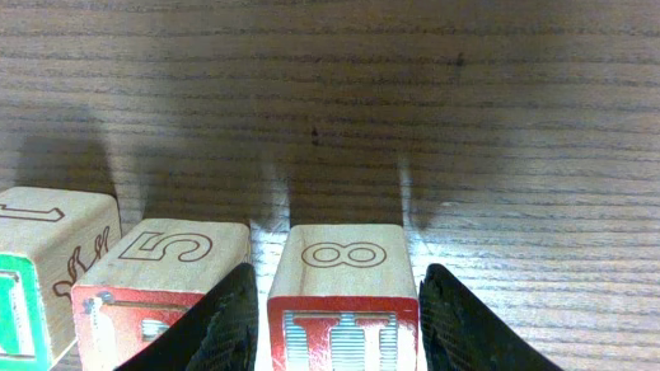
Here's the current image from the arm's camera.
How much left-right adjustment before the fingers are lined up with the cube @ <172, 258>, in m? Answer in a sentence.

The left-right offset of the cube @ <172, 258> with respect to the end effector is 0.036 m left.

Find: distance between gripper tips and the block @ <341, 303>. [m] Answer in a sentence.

Distance from the claw tips to the block @ <341, 303> is estimated at 0.018 m.

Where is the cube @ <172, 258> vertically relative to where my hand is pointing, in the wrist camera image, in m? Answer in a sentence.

On the wrist cam picture, the cube @ <172, 258> is away from where the fingers aim, vertically, by 0.008 m up.

